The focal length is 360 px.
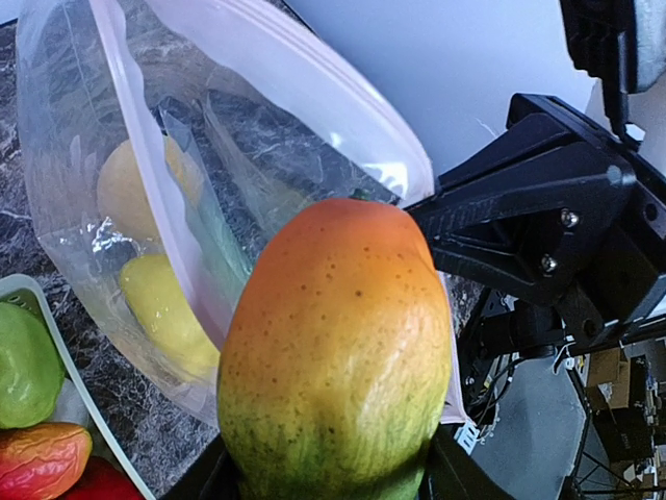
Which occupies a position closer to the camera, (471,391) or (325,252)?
(325,252)

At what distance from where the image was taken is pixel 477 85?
505mm

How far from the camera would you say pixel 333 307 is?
6.4 centimetres

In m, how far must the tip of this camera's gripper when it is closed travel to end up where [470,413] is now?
0.450

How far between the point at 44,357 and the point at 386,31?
2.104 feet

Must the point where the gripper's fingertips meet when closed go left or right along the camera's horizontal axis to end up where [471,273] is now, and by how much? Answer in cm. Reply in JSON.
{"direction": "right", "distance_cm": 5.1}

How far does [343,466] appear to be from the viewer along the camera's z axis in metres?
0.061

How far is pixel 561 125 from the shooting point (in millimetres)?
105

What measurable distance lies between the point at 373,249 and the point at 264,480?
2.12 inches

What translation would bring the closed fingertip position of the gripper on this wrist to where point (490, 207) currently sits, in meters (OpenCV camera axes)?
(0.049, -0.067, 0.009)

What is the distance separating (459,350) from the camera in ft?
1.563

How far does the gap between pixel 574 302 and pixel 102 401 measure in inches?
12.58

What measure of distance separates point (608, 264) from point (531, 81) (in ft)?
1.599

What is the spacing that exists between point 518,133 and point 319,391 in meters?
0.111

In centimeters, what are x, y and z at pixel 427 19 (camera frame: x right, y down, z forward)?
(16.9, -37.9, 48.2)

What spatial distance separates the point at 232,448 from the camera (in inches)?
2.67

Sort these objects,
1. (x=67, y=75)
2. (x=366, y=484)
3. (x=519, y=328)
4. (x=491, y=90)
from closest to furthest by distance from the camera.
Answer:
(x=366, y=484)
(x=67, y=75)
(x=519, y=328)
(x=491, y=90)

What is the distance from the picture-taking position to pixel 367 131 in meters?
0.083

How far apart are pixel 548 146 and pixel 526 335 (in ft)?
1.247

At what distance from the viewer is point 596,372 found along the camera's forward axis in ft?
7.874

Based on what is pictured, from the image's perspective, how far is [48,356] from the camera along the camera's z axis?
15.9 cm

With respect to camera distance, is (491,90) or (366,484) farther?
(491,90)

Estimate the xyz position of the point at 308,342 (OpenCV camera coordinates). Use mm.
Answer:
(-3, 16, 63)

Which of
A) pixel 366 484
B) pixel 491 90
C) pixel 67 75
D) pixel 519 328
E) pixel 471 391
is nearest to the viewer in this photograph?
pixel 366 484

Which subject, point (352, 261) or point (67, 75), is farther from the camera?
point (67, 75)

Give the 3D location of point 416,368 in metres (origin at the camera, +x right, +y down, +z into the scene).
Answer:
(0.018, 0.023, 0.067)

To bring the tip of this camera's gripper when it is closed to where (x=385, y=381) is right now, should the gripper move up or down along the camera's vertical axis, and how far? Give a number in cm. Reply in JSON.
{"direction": "up", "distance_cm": 3.0}
